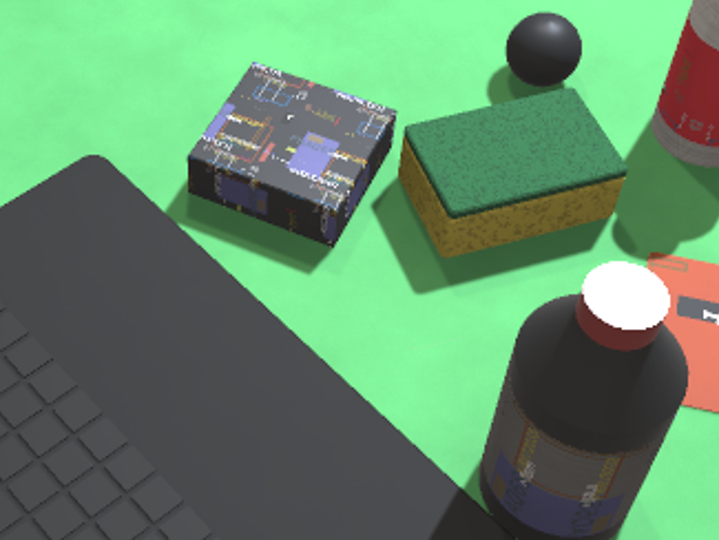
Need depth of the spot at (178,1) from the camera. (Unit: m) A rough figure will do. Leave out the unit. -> 0.80
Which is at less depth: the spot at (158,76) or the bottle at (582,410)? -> bottle at (582,410)
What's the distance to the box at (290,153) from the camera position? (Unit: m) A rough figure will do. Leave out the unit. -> 0.69
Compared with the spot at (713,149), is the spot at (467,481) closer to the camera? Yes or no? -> yes
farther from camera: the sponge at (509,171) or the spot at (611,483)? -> sponge at (509,171)
